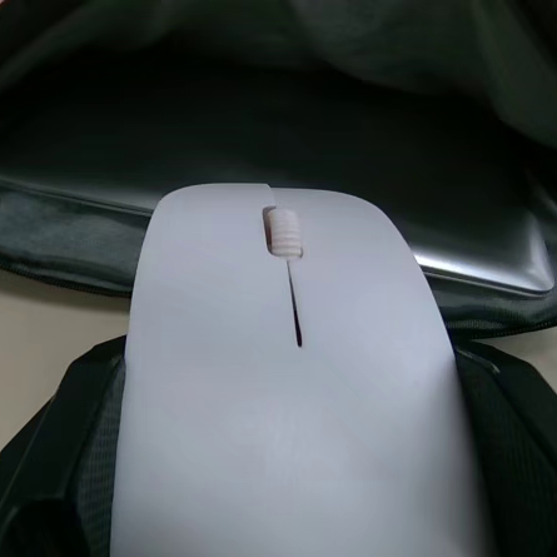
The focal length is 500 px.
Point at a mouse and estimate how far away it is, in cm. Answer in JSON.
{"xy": [296, 453], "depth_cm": 6.7}
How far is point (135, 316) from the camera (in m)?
0.080
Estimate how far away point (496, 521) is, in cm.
6.6
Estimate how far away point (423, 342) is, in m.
0.080
